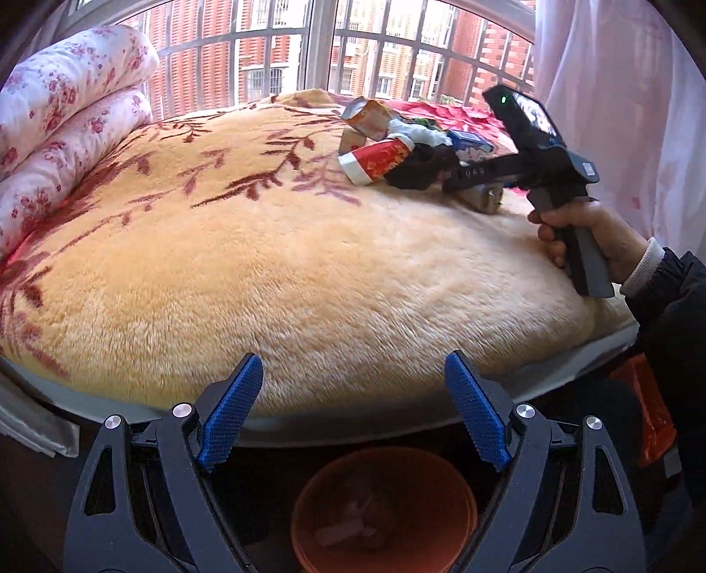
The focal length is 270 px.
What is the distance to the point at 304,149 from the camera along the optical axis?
13.41 inches

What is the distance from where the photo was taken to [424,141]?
0.300 meters

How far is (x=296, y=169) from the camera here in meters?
0.304

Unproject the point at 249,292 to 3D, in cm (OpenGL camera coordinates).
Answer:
(-5.9, -0.3, -14.6)

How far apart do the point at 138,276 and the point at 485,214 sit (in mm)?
324

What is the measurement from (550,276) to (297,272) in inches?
8.12

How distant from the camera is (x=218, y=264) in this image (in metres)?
0.154

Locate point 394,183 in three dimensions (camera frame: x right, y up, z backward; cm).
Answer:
(4.6, 12.1, -29.9)

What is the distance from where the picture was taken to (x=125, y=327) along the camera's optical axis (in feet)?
0.382

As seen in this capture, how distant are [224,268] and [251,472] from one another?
46.3 cm

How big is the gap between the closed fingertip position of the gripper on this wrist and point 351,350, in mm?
12

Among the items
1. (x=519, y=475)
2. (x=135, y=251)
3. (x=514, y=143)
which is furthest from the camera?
(x=514, y=143)

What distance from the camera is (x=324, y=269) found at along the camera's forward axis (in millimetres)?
164

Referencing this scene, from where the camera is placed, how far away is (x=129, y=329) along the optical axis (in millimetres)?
117

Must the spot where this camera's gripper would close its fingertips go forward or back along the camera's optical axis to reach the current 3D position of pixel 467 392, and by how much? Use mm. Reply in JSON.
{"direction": "back", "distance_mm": 42}

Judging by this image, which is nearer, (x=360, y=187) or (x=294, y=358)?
(x=294, y=358)

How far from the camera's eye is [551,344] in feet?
0.569

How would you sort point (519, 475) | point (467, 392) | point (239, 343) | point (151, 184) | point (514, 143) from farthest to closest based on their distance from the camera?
point (151, 184)
point (514, 143)
point (239, 343)
point (467, 392)
point (519, 475)

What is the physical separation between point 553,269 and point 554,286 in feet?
0.081

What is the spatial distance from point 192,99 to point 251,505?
1061 mm

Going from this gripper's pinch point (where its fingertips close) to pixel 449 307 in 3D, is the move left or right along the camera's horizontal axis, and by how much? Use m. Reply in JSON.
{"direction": "right", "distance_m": 0.059}

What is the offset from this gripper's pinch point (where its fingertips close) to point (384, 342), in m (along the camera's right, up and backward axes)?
(0.016, 0.004, -0.016)

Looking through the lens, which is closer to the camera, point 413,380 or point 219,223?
point 413,380

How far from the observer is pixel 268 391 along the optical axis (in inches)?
5.30

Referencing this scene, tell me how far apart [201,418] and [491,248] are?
223mm

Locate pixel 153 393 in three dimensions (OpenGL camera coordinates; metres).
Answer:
(-0.121, -0.064, -0.120)

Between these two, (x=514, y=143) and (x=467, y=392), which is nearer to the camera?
(x=467, y=392)
